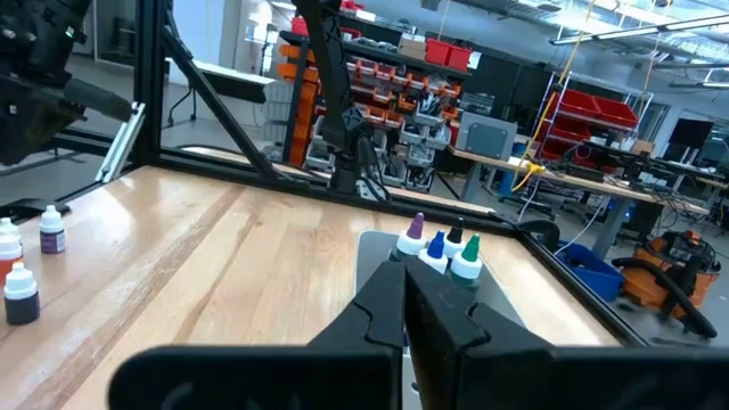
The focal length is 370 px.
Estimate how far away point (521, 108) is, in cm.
442.1
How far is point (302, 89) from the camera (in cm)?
249.9
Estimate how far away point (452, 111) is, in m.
2.254
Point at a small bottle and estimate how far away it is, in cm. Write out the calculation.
Location: (21, 286)
Opposite edges: (22, 263), (22, 324)
Span in pixels = 324 − 263 = 61 px
Actual span ≈ 4.7 cm
Depth = focal length × actual span ÷ span in pixels = 370 × 4.7 ÷ 61 = 28.5 cm
